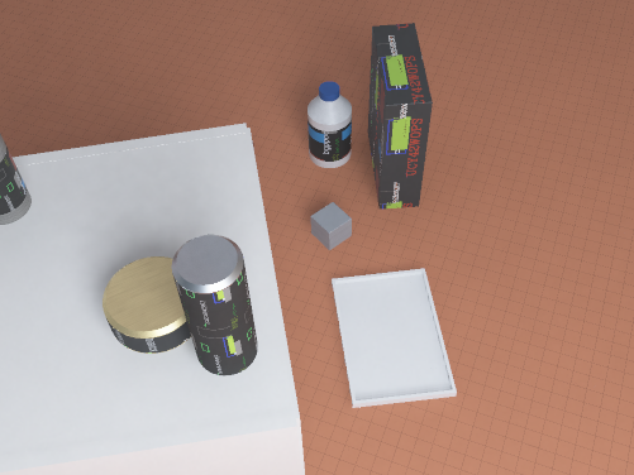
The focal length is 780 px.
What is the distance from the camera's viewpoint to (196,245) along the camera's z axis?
0.57 meters

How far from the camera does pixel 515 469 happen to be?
0.93m

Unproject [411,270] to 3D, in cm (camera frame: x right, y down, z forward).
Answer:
(13.2, 4.7, 109.2)

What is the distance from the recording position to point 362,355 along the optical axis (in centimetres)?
102.0

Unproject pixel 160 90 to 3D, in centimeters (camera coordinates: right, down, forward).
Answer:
(-27.5, -25.8, 135.2)

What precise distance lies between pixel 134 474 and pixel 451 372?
18.77 inches

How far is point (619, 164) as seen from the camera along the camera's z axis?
121.8 centimetres

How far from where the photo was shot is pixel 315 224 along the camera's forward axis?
1.12 m

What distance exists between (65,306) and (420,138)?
0.56m

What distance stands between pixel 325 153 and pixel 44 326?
2.021ft

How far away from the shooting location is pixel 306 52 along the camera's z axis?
140.3 centimetres

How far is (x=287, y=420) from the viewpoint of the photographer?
0.63m

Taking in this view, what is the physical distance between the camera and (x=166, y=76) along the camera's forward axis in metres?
1.37

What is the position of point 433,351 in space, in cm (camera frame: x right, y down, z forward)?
(15.1, 15.0, 102.1)

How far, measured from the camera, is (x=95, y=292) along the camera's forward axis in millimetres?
707
